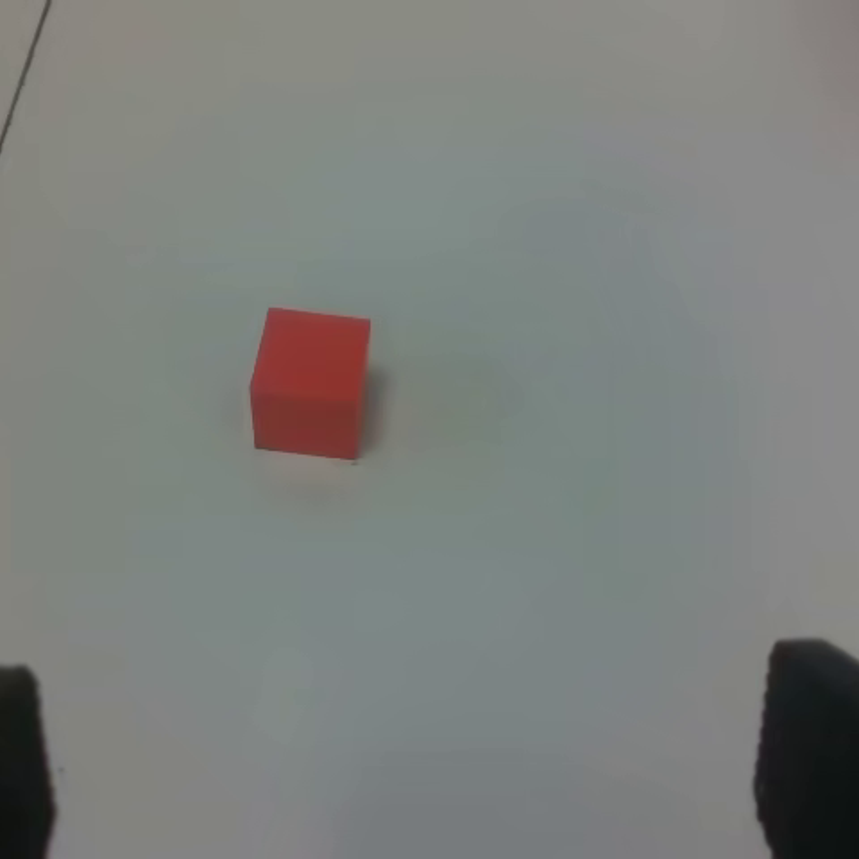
(1) If the gripper were to line up with the gripped red cube @ x=308, y=383, would it shift left or right? Answer in a sentence.
Solution: Measured against the claw, the gripped red cube @ x=308, y=383 lies left.
(2) How much farther forward along the approach axis is the gripped red cube @ x=308, y=383 than the fingertips? Answer in a sentence.
Solution: Looking down the gripper's axis, the fingertips are behind the gripped red cube @ x=308, y=383 by 26 cm.
